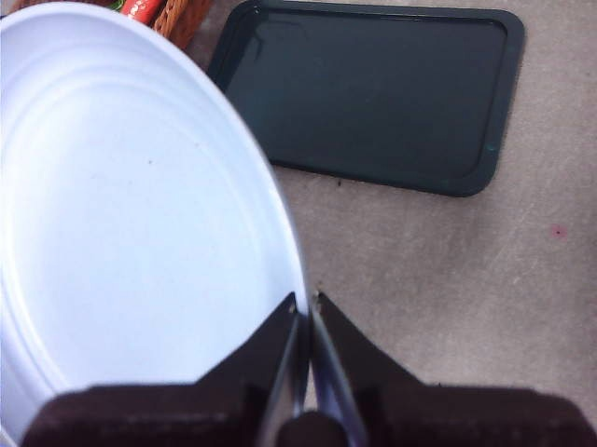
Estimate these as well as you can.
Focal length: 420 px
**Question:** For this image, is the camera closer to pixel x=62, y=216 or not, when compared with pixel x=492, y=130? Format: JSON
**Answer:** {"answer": true}

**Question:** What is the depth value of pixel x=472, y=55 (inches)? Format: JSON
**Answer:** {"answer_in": 13.5}

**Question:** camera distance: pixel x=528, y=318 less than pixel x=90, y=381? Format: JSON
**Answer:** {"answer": false}

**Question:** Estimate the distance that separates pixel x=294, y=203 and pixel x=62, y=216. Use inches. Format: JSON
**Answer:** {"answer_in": 7.6}

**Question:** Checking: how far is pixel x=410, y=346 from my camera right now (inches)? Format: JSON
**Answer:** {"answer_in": 11.5}

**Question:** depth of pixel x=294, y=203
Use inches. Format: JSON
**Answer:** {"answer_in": 13.7}

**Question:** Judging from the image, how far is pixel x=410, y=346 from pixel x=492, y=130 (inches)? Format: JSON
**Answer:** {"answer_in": 6.7}

